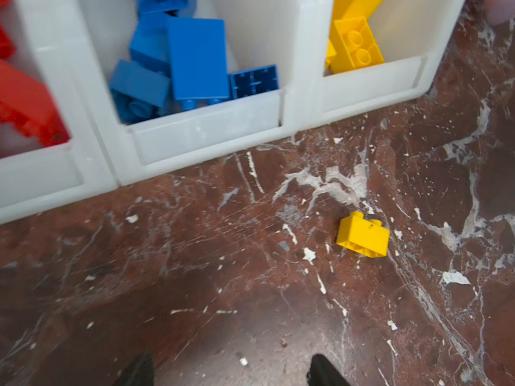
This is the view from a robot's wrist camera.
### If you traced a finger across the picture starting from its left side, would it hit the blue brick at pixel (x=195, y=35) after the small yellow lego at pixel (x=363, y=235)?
no

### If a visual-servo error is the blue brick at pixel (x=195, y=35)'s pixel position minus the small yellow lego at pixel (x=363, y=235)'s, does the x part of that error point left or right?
left

